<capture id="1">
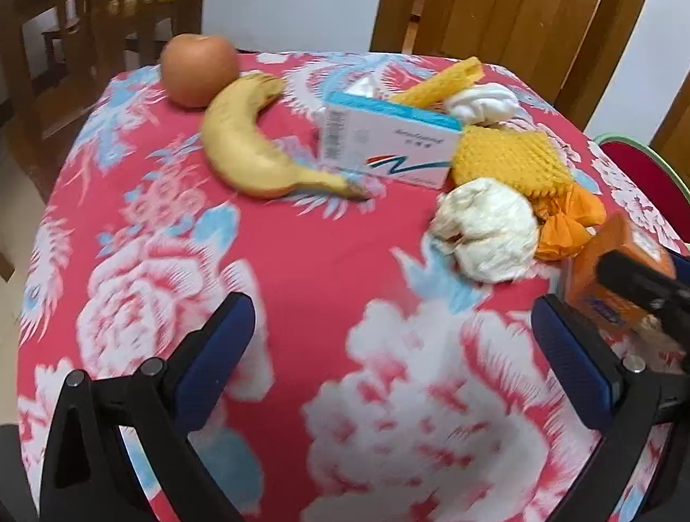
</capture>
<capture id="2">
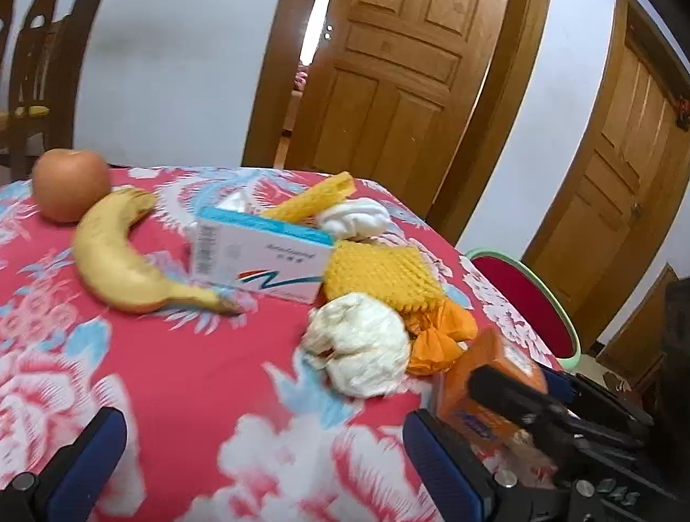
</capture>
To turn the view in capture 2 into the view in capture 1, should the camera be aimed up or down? down
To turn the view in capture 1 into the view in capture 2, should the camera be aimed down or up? up
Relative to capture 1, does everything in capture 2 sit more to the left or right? left
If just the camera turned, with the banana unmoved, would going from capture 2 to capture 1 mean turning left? yes
